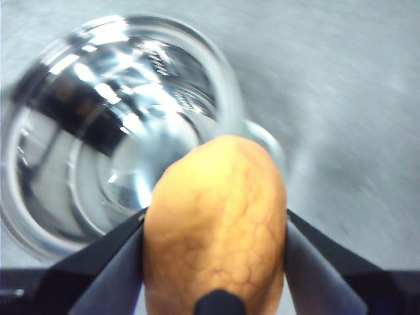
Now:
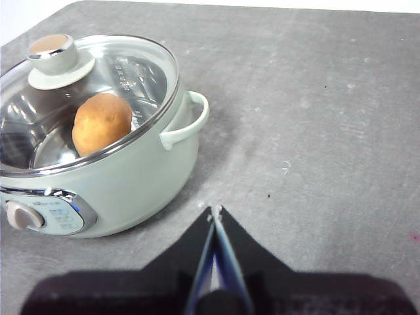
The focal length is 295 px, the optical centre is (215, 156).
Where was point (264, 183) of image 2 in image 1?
[338, 205]
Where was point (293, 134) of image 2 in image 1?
[379, 133]
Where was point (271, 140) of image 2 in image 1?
[349, 141]
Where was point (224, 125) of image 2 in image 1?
[286, 114]
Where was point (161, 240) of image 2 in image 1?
hidden
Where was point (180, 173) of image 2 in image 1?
hidden
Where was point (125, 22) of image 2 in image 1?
out of view
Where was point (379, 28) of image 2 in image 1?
out of view
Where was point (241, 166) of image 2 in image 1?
[309, 177]
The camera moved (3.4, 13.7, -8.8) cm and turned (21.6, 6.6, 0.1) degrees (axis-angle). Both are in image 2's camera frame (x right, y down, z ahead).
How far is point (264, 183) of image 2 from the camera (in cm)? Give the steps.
Same point in image 1: (338, 205)
Lens distortion: small
With the camera's turn undone = (338, 205) rotated by (-21.6, -6.6, -0.1) degrees = (314, 328)
Disparity in y = 328 - 183 = 145 px
Pixels from centre = 328 - 156 = 172 px
Depth = (focal length * move down - pixels from centre * move ahead) / disparity = (295 * 13.7 - 172 * (-8.8)) / 145 = (4041.5 - (-1513.6)) / 145 = 5555.1 / 145 = 38.3 cm
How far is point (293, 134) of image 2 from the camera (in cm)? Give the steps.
Same point in image 1: (379, 133)
Lens distortion: small
With the camera's turn undone = (379, 133) rotated by (-21.6, -6.6, -0.1) degrees = (343, 245)
Disparity in y = 245 - 134 = 111 px
Pixels from centre = 245 - 156 = 89 px
Depth = (focal length * move down - pixels from centre * move ahead) / disparity = (295 * 13.7 - 89 * (-8.8)) / 111 = (4041.5 - (-783.2)) / 111 = 4824.7 / 111 = 43.5 cm
